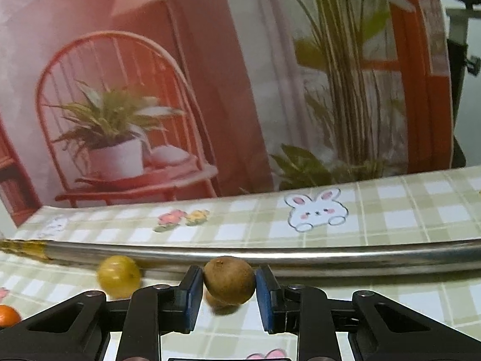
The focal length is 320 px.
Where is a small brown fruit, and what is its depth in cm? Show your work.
Location: (228, 276)
Endpoints: (229, 256), (229, 305)
Apparent span = 305 − 256 = 49 px
True span ≈ 2.4 cm
Distance = focal length × true span ÷ apparent span = 320 × 2.4 ÷ 49 = 15.7 cm
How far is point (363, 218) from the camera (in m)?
0.351
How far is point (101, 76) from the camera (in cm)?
60.9
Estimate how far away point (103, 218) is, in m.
0.525
